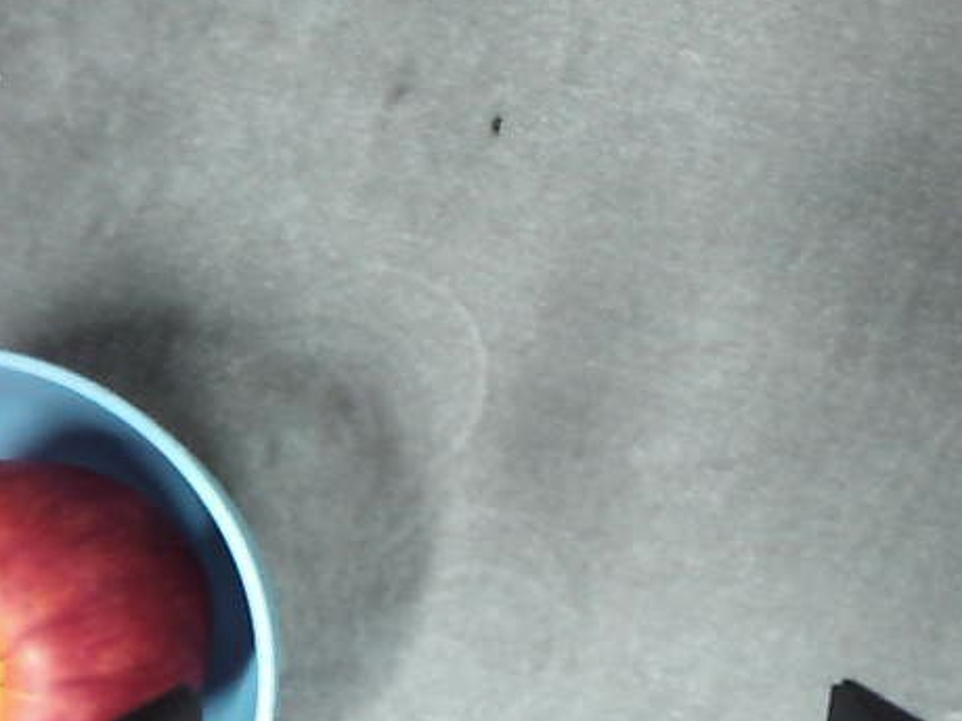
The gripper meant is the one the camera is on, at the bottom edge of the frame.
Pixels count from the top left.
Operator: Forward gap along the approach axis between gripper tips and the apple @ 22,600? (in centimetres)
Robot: I'd say 3.8 centimetres.
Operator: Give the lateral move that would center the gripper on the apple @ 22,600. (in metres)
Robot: Roughly 0.084 metres to the left for the apple @ 22,600.
